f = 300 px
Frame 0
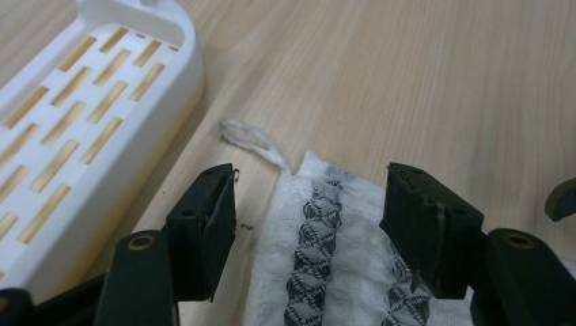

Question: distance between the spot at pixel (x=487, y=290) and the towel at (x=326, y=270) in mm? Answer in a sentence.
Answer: The estimated distance from the towel at (x=326, y=270) to the spot at pixel (x=487, y=290) is 54 mm.

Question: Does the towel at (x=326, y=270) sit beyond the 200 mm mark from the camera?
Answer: no

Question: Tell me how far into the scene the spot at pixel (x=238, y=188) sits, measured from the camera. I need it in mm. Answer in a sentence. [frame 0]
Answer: Seen from the camera, the spot at pixel (x=238, y=188) lies at a depth of 123 mm.

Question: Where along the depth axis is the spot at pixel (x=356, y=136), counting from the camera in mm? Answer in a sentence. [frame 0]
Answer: The spot at pixel (x=356, y=136) has a depth from the camera of 137 mm.

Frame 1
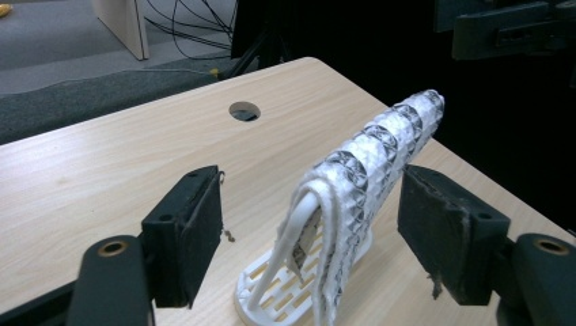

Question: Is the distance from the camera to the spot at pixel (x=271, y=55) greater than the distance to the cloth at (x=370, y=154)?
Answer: yes

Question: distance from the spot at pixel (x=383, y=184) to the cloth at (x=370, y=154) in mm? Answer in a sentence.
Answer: The distance separating the spot at pixel (x=383, y=184) and the cloth at (x=370, y=154) is roughly 31 mm.

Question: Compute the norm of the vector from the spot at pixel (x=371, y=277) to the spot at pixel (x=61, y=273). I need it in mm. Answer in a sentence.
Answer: The vector from the spot at pixel (x=371, y=277) to the spot at pixel (x=61, y=273) has a length of 297 mm.

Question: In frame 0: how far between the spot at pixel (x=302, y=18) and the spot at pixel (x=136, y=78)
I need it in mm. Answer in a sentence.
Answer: distance from the spot at pixel (x=302, y=18) to the spot at pixel (x=136, y=78) is roughly 95 mm

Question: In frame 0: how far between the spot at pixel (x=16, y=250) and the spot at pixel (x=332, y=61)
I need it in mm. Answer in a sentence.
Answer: The distance of the spot at pixel (x=16, y=250) from the spot at pixel (x=332, y=61) is about 151 mm.

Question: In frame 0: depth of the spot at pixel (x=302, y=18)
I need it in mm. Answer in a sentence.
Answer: The estimated depth of the spot at pixel (x=302, y=18) from the camera is 166 mm.

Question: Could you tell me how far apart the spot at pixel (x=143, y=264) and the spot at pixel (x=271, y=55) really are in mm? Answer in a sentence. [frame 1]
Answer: In the real scene, the spot at pixel (x=143, y=264) and the spot at pixel (x=271, y=55) are separated by 1489 mm, point to point.

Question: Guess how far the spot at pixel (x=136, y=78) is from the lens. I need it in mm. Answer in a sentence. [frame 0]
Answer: The camera depth at the spot at pixel (x=136, y=78) is 128 mm.

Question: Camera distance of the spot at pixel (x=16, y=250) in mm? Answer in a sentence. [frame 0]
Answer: The spot at pixel (x=16, y=250) has a depth from the camera of 96 mm.

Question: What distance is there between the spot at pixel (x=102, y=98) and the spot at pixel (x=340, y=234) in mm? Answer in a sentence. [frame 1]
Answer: The real-world distance between the spot at pixel (x=102, y=98) and the spot at pixel (x=340, y=234) is approximately 1448 mm.

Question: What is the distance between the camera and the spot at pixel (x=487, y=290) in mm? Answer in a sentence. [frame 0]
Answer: Seen from the camera, the spot at pixel (x=487, y=290) lies at a depth of 62 mm.

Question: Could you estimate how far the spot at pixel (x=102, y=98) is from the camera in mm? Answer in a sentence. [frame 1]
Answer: Relative to the camera, the spot at pixel (x=102, y=98) sits at a depth of 1280 mm.

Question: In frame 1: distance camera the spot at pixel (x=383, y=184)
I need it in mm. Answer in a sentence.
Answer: Relative to the camera, the spot at pixel (x=383, y=184) sits at a depth of 173 mm.

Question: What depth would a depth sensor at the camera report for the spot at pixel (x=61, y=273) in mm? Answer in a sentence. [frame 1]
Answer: The camera depth at the spot at pixel (x=61, y=273) is 257 mm.

